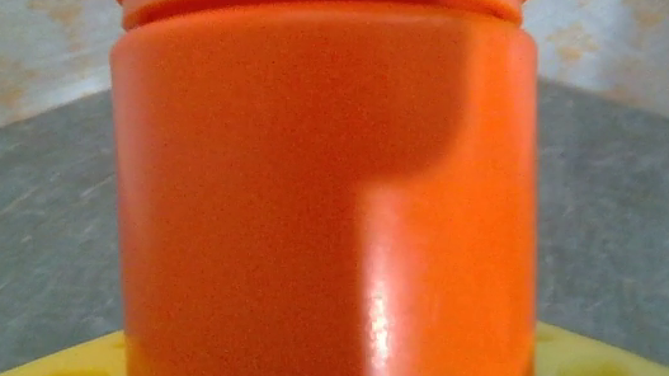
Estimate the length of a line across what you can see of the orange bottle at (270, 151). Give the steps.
Real span ≈ 4.9 cm
Endpoints: (118, 151), (533, 151)
Apparent span = 533 − 118 = 415 px
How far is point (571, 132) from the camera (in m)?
0.49
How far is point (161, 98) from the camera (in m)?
0.05
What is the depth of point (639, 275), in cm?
32.6
